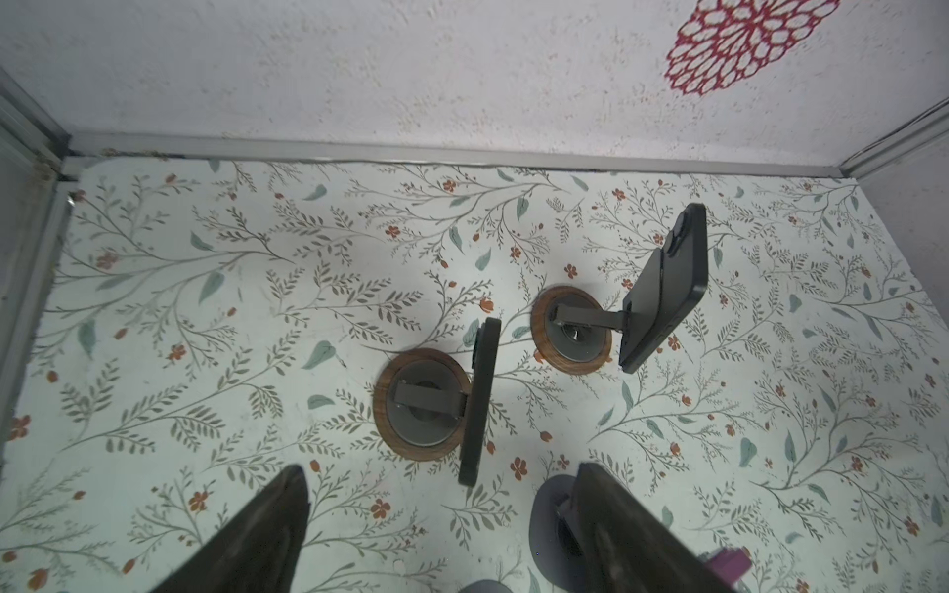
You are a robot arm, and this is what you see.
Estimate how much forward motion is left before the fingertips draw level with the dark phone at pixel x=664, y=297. approximately 14.6 centimeters
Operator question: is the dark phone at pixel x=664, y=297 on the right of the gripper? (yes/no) yes
